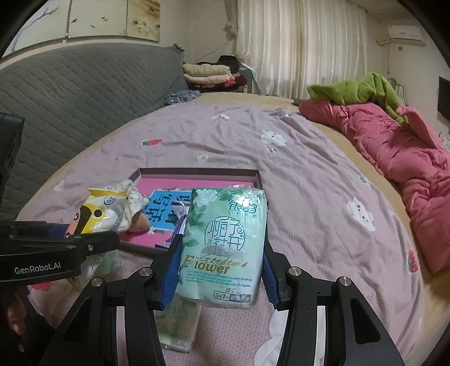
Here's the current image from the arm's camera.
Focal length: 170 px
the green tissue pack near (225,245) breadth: 5 cm
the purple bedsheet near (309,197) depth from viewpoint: 34 cm
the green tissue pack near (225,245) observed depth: 10 cm
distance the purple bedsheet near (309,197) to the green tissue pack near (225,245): 31 cm
